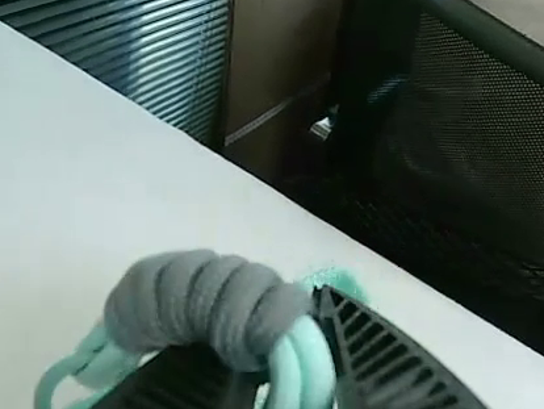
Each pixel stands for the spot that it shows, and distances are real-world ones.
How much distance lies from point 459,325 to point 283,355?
40.4 cm

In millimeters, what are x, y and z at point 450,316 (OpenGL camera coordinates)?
(147, -92, -478)

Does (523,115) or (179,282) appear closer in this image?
(179,282)

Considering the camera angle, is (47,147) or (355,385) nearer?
(355,385)

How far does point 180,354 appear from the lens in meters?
0.110

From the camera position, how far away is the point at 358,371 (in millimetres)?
106

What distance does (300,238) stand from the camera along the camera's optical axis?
0.505 m

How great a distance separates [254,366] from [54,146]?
0.461m

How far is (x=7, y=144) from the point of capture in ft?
1.690

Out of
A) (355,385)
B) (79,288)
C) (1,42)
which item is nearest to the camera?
(355,385)

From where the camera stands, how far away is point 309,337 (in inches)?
4.30

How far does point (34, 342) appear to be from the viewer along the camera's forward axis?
0.392m

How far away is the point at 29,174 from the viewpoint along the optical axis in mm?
496

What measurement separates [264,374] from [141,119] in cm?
49.3

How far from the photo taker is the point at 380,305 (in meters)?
0.470

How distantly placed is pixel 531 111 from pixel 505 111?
2.4cm

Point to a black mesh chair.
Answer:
(511,150)

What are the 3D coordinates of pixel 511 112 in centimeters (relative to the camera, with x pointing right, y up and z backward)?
(23.1, 8.9, -55.5)
